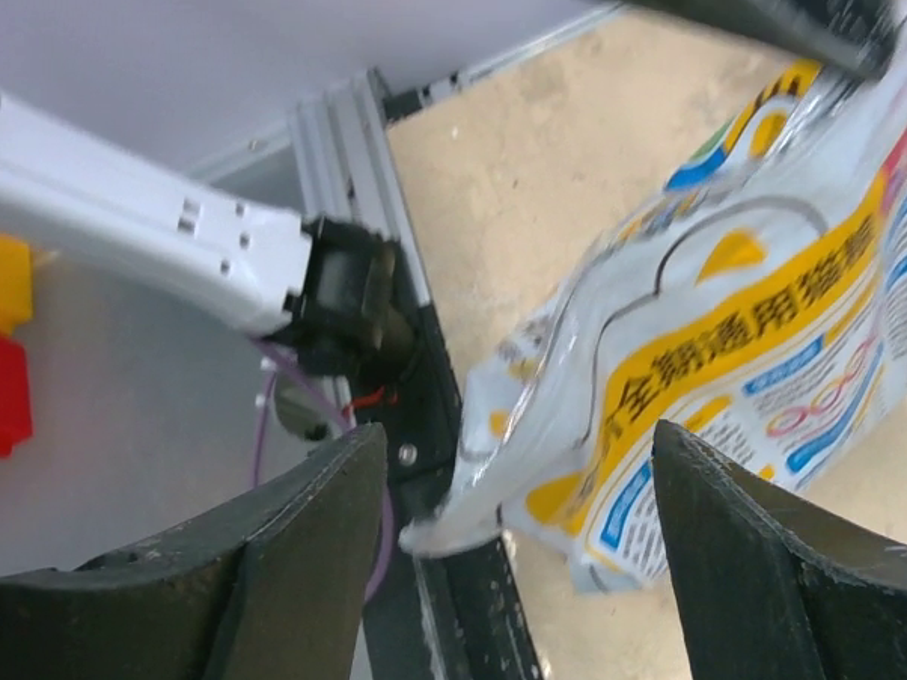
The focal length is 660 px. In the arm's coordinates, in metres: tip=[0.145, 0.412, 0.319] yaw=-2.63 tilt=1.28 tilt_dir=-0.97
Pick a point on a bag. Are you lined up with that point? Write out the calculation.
Bag: pixel (751, 317)
Going straight down, the gripper lands at: (649, 601)
Error right in the image ~ 0.062 m
Error up in the image ~ 0.061 m
Image right, in the arm's axes = (cos(yaw), sin(yaw)) = (cos(-2.63), sin(-2.63)) = (-0.872, -0.490)
Image up, in the arm's axes = (-sin(yaw), cos(yaw)) = (0.490, -0.872)
Move = error right * image right + error up * image up = 0.062 * (-0.872, -0.490) + 0.061 * (0.490, -0.872) = (-0.024, -0.084) m
Target = tip + move = (0.145, 0.412) + (-0.024, -0.084) = (0.121, 0.328) m
Distance to move = sqrt((-0.024)**2 + (-0.084)**2) = 0.087 m
Lined up (within 0.02 m)? 0.087 >= 0.02, so no
